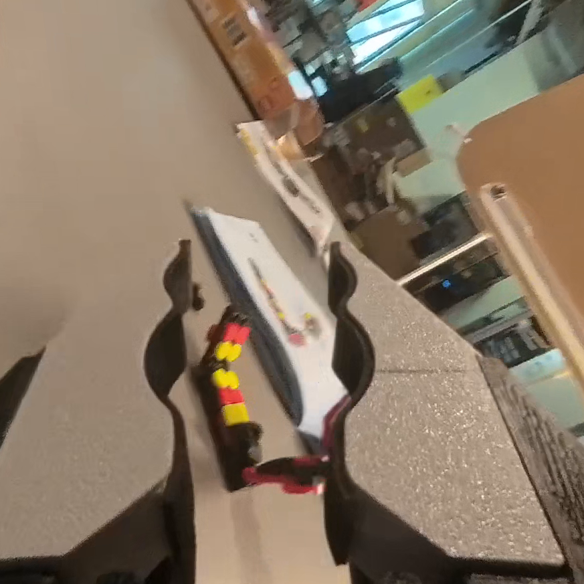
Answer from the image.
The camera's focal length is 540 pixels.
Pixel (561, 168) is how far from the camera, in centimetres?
It's about 51.4 cm away.
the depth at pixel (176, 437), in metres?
Pixel (176, 437) sits about 0.078 m away.
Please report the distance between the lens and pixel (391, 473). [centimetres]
That's 7.4 cm.
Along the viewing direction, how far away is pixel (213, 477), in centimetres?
Roughly 20.2 cm from the viewpoint.
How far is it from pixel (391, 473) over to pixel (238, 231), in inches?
Straight line: 11.1 in.
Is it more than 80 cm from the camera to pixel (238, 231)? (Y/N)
N.
